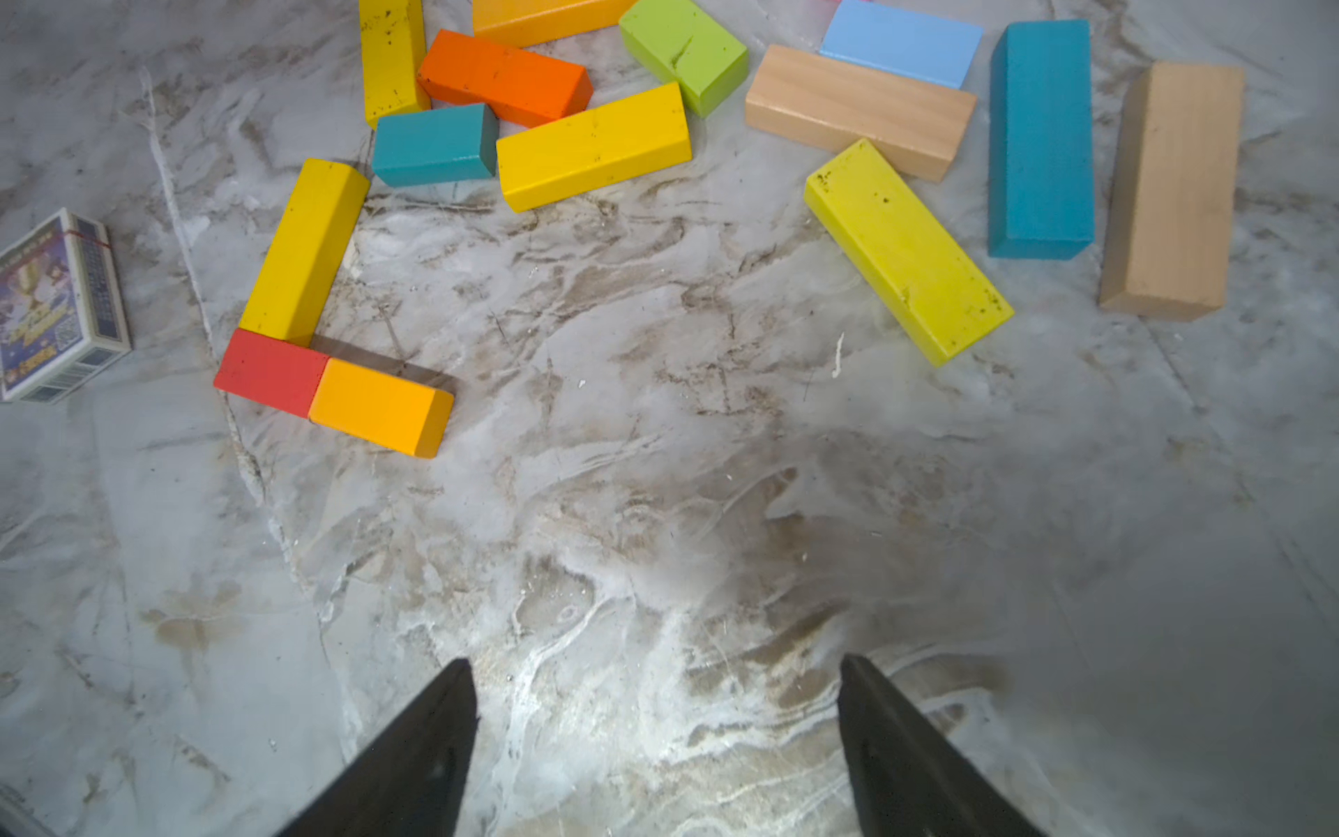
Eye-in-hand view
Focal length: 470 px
Input: Which measures more along its longest side: the long yellow block at (946, 303) or the short orange-yellow block at (374, 405)?
Output: The long yellow block
Input: If I'm looking through this camera, how far away is the long yellow bar at (621, 141)?
Output: 8.4 inches
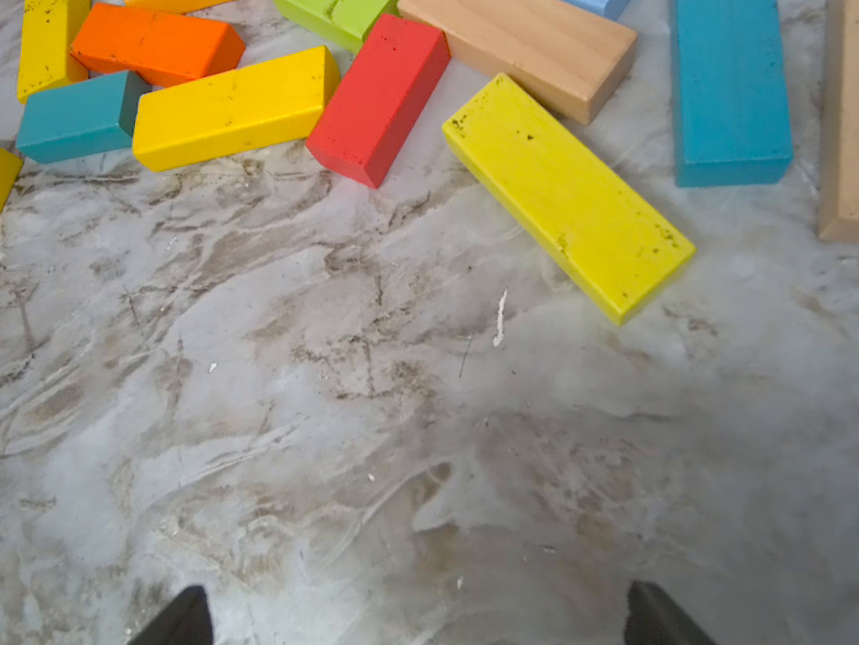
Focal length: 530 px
Input: If I'm looking through this camera, how far away is the long yellow block at (586, 215)?
Output: 6.5 inches
